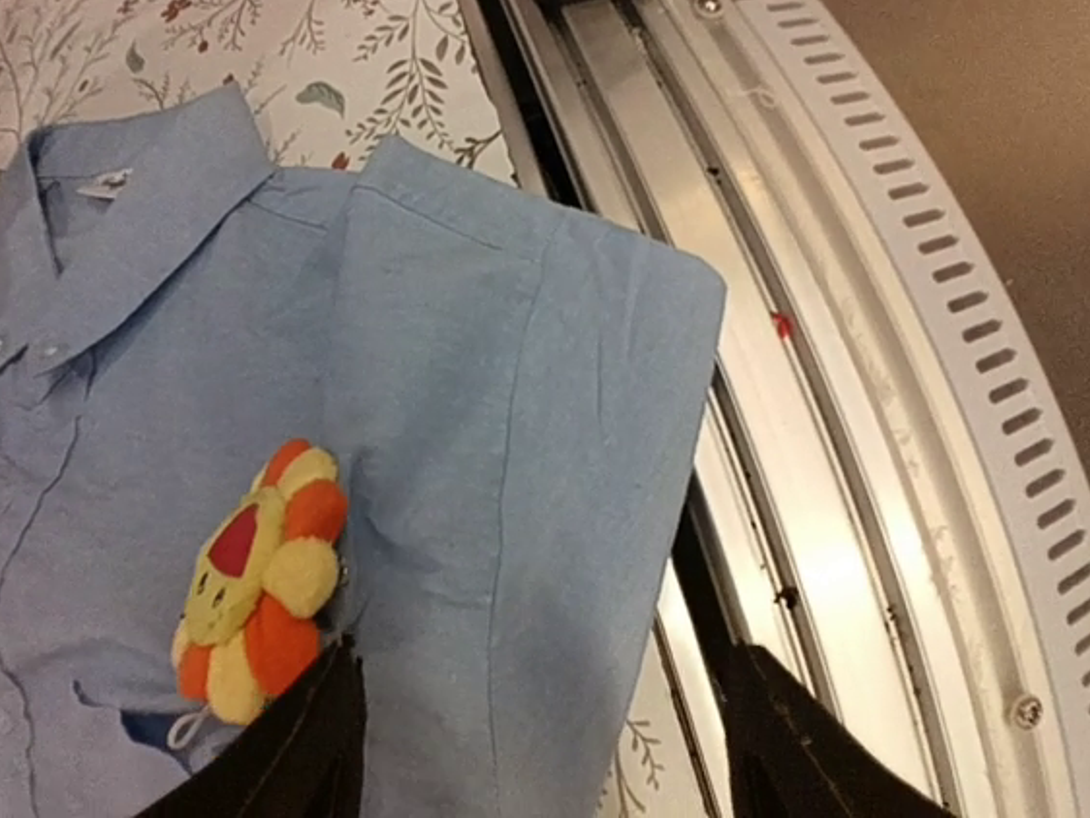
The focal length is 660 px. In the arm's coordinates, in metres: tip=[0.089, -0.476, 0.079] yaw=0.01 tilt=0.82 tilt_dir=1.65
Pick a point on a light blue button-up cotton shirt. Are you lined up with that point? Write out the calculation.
Light blue button-up cotton shirt: pixel (119, 400)
Going straight down, the gripper lands at: (567, 643)
Offset right in the picture ~ -0.153 m
Offset up in the picture ~ 0.068 m
Picture right, in the arm's axes = (cos(yaw), sin(yaw)) = (cos(0.01), sin(0.01)) = (1.000, 0.010)
Picture up, in the arm's axes = (-sin(yaw), cos(yaw)) = (-0.010, 1.000)
Move = offset right * picture right + offset up * picture up = -0.153 * (1.000, 0.010) + 0.068 * (-0.010, 1.000) = (-0.154, 0.066) m
Goal = tip + move = (0.089, -0.476) + (-0.154, 0.066) = (-0.065, -0.410) m
Length of the move = sqrt((-0.154)**2 + 0.066**2) = 0.168 m
Lined up (within 0.02 m)? 0.168 >= 0.02, so no
